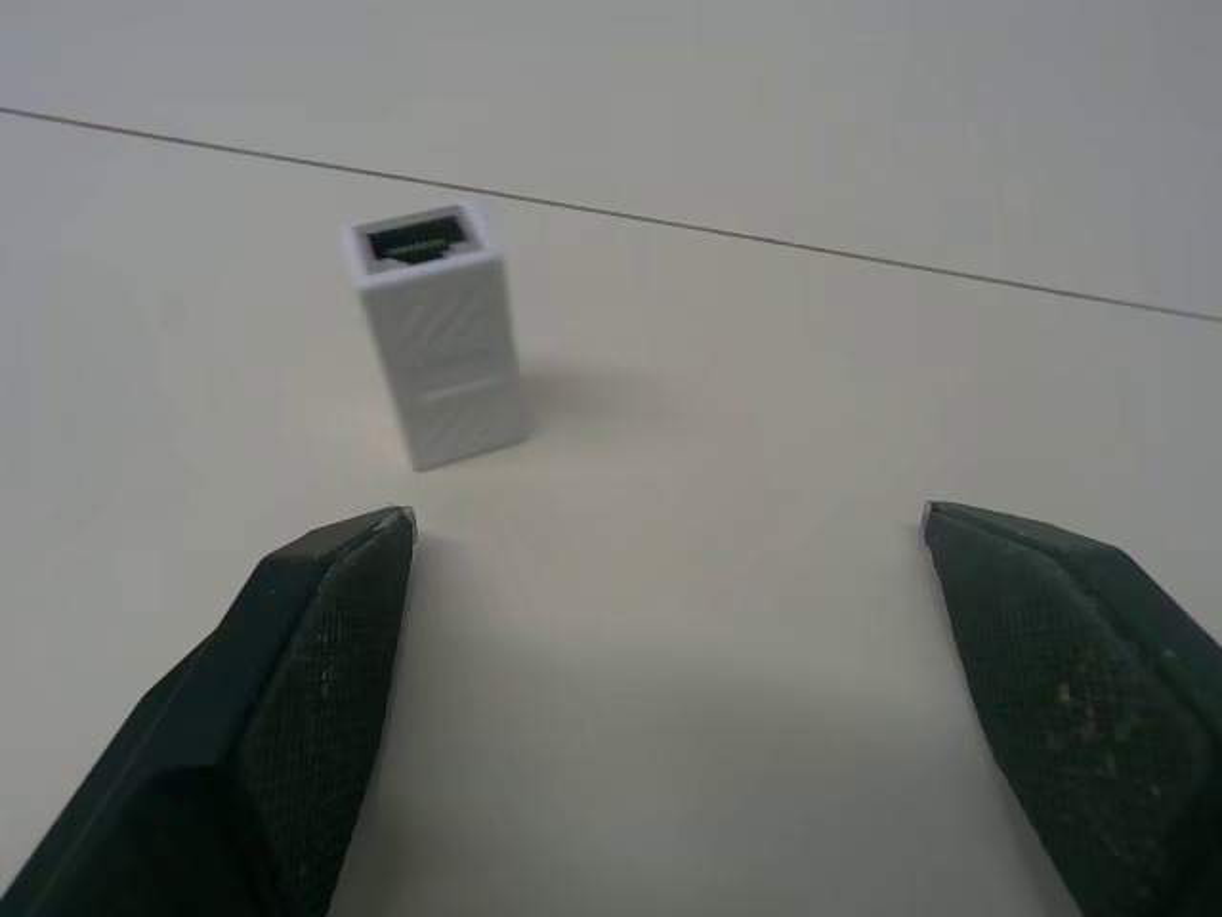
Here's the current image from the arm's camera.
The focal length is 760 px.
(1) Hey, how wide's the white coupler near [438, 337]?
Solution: 1.7 centimeters
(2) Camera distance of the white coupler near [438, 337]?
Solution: 9.5 centimeters
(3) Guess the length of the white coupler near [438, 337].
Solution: 3.5 centimeters
